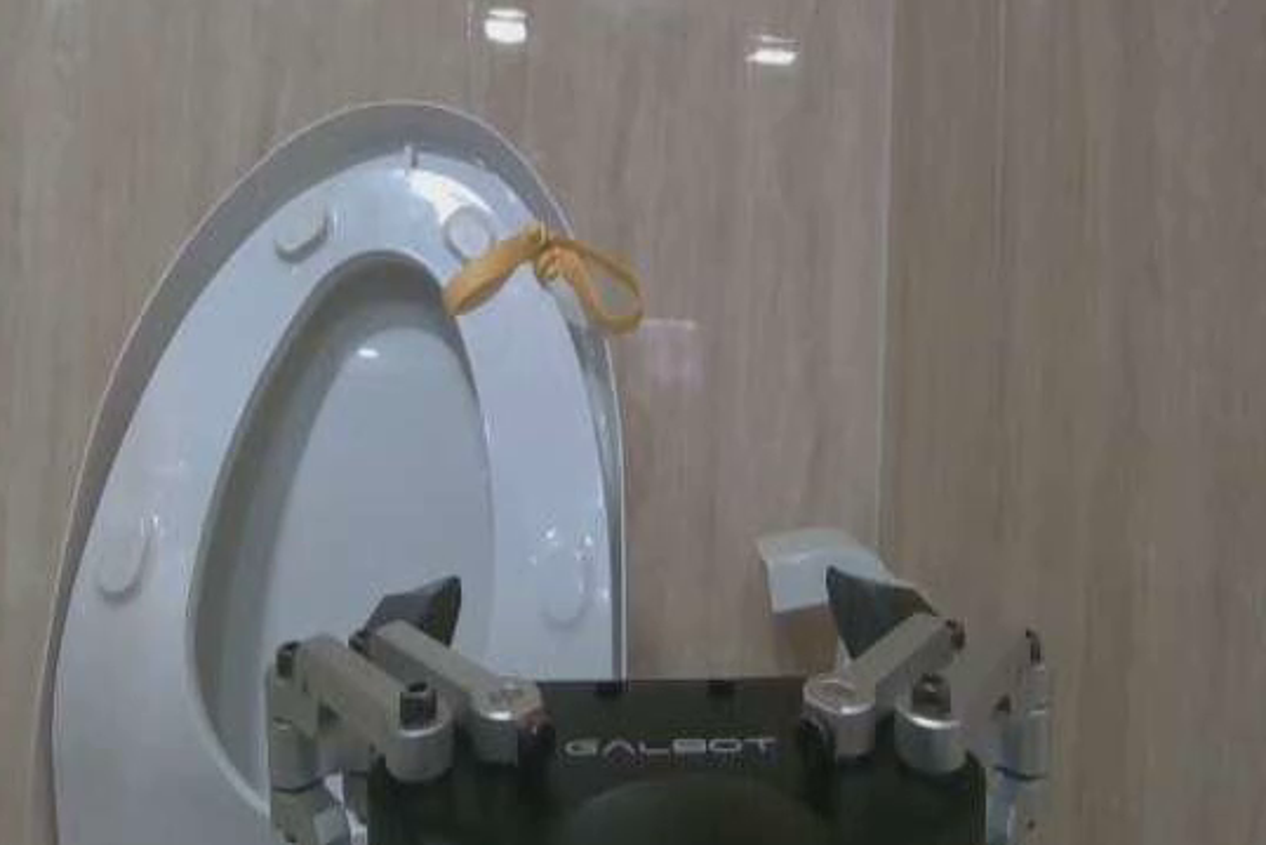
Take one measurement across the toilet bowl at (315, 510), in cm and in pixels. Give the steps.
Actual size ≈ 37.5 cm
Edge pixels: (74, 510), (620, 510)
Apparent size = 620 − 74 = 546 px
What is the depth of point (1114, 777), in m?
0.355
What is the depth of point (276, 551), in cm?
56.0
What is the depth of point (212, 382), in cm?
53.9
